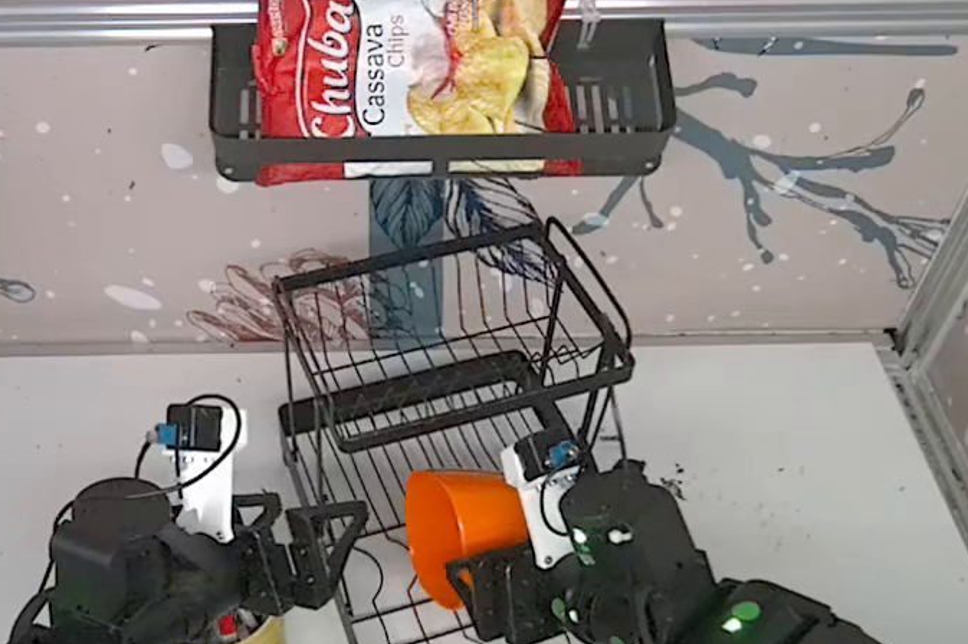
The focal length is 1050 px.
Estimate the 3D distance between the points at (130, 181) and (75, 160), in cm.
5.9
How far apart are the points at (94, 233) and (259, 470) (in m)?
0.33
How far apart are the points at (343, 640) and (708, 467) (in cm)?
44.6
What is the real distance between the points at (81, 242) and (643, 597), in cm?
79.9
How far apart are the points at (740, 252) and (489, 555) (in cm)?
64.0
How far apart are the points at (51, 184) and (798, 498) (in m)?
0.86
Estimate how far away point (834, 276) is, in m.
1.21
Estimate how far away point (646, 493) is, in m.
0.62
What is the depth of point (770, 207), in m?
1.14
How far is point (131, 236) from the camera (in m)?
1.16
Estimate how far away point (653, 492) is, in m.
0.62
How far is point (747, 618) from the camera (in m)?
0.59
